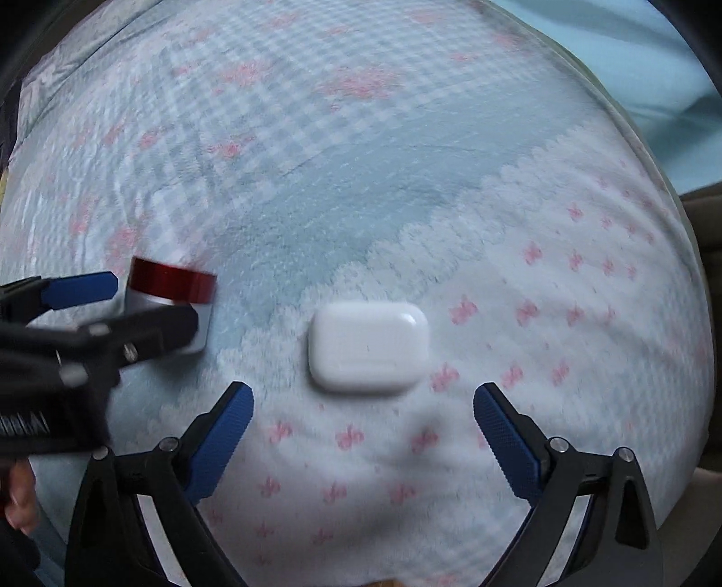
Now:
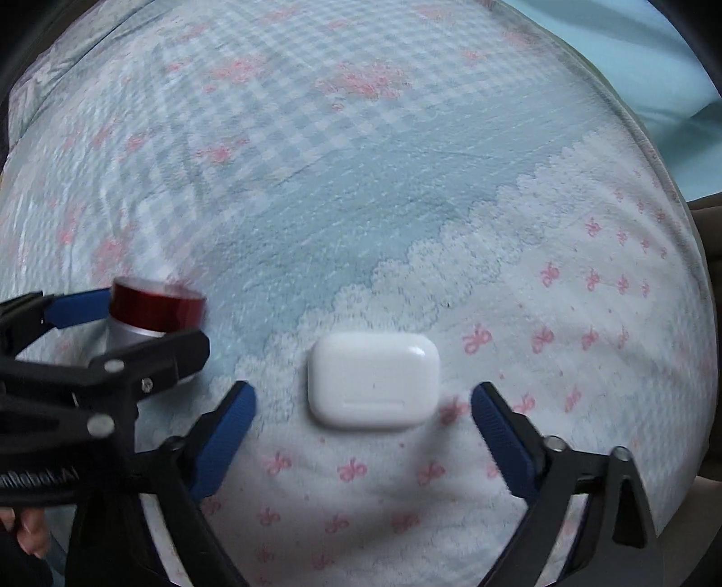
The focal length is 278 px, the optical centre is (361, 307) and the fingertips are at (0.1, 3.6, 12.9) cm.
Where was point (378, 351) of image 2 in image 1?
[372, 317]
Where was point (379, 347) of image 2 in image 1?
[373, 315]
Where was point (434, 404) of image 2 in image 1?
[424, 367]
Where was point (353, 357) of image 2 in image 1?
[349, 323]
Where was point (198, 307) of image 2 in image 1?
[209, 285]
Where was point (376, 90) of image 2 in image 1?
[371, 91]
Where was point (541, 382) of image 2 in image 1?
[527, 353]
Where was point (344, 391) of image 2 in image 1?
[341, 355]
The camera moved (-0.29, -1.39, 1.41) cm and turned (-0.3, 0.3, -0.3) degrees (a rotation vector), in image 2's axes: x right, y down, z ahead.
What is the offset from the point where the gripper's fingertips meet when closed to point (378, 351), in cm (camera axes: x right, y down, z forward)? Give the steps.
In image 1: (372, 317)
Lens distortion: small
Without the rotation = (372, 317) rotated by (0.3, -0.3, 0.3) degrees = (370, 316)
Parallax in y = 316 - 351 = -35 px
Pixels from centre = 316 - 307 = 9 px
Depth = (focal length * move down - pixels from centre * move ahead) / parallax = (278 * (-1.39) - 9 * 1.41) / (-35) = (-386.42 - 12.69) / (-35) = -399.11 / (-35) = 11.4 cm
Right of the camera = (x - centre x) * depth / focal length = (378 - 361) * 11.4 / 278 = 0.7 cm
Down from the camera = (y - centre y) * depth / focal length = (351 - 307) * 11.4 / 278 = 1.8 cm
Offset = (right, down, depth) - fingertips = (0.7, 1.8, 11.4) - (0.1, 3.6, 12.9) = (0.6, -1.8, -1.5) cm
Between the fingers? no
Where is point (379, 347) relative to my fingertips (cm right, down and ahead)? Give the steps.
In image 1: (373, 315)
Lens distortion: small
Without the rotation = (373, 315) rotated by (0.3, -0.3, 0.3) degrees = (372, 314)
Parallax in y = 314 - 347 = -33 px
Pixels from centre = 314 - 307 = 7 px
Depth = (focal length * move down - pixels from centre * move ahead) / parallax = (278 * (-1.39) - 7 * 1.41) / (-33) = (-386.42 - 9.87) / (-33) = -396.29 / (-33) = 12.0 cm
Right of the camera = (x - centre x) * depth / focal length = (379 - 361) * 12.0 / 278 = 0.8 cm
Down from the camera = (y - centre y) * depth / focal length = (347 - 307) * 12.0 / 278 = 1.7 cm
Offset = (right, down, depth) - fingertips = (0.8, 1.7, 12.0) - (0.1, 3.6, 12.9) = (0.7, -1.9, -0.9) cm
Between the fingers? no
